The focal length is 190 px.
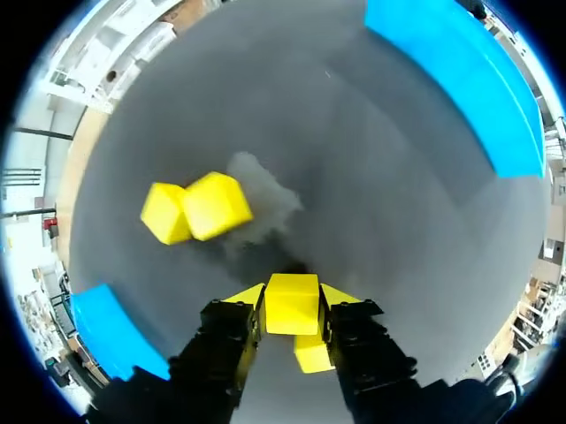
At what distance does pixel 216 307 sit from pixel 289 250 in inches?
2.55

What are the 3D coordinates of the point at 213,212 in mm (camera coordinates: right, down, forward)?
(-44, -2, 99)

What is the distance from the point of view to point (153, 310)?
0.464 feet

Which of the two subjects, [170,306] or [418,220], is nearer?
[418,220]

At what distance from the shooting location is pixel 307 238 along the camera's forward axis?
12.6 cm

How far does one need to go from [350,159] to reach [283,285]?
0.304ft

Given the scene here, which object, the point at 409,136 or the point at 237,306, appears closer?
the point at 237,306

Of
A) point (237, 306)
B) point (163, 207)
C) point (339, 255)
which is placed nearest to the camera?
point (237, 306)

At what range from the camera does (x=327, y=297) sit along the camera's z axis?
8.8 centimetres

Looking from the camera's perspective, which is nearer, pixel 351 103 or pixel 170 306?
pixel 351 103

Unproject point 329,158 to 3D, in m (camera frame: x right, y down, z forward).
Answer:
(0.026, -0.039, 0.121)

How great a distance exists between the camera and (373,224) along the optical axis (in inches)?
4.79

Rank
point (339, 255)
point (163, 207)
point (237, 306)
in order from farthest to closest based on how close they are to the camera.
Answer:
point (339, 255)
point (163, 207)
point (237, 306)

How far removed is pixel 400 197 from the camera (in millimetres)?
119

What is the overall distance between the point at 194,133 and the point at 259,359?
210mm

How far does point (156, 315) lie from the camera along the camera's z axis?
0.142 m

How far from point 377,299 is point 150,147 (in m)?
0.240

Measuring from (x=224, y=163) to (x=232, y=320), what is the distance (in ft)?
0.341

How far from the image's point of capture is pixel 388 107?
114 mm

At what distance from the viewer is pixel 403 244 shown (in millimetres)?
121

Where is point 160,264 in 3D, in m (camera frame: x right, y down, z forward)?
(-0.121, 0.045, 0.137)

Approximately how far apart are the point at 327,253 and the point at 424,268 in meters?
0.085

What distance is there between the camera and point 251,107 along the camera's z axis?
0.122 m
